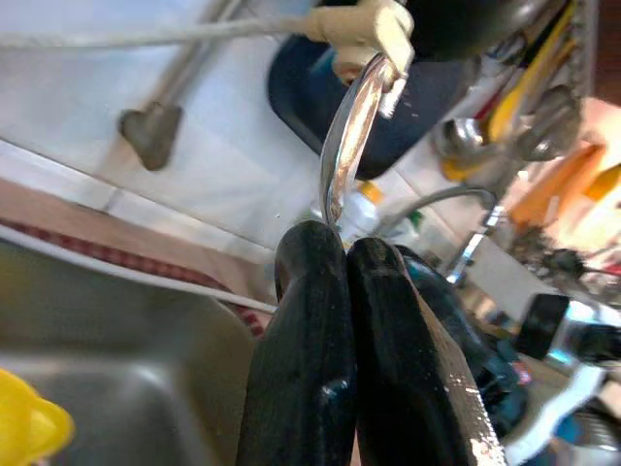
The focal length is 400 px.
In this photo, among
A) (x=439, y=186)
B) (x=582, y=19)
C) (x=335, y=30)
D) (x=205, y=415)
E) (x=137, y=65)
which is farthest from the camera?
(x=439, y=186)

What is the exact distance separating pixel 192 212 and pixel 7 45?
264mm

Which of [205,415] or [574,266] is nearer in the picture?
[205,415]

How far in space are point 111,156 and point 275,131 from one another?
202 millimetres

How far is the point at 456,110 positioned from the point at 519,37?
135 mm

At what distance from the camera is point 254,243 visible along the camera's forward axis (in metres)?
0.633

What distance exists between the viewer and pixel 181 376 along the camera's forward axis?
19.79 inches

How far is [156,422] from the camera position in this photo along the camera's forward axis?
1.529ft

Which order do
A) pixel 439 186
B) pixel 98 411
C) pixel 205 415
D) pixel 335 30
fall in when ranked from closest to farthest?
pixel 335 30 < pixel 98 411 < pixel 205 415 < pixel 439 186

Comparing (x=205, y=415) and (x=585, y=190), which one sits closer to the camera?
(x=205, y=415)

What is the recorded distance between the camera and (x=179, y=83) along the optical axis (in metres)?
0.375

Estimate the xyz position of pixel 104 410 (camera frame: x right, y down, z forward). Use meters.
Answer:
(-0.235, 0.198, 0.433)

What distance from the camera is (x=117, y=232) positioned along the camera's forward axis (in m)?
0.439

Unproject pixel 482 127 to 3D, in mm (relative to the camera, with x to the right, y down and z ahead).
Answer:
(302, -190, 684)

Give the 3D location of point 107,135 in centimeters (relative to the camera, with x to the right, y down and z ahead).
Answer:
(-21.2, -10.2, 39.7)

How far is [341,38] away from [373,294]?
0.237 meters

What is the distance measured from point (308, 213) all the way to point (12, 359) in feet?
1.420

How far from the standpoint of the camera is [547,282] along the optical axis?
0.731m

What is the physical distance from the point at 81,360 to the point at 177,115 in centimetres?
29.6

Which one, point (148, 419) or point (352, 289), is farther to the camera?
point (148, 419)

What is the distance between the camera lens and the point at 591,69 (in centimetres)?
77.6

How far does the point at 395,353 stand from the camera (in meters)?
0.061

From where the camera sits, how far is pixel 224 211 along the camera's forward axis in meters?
0.552
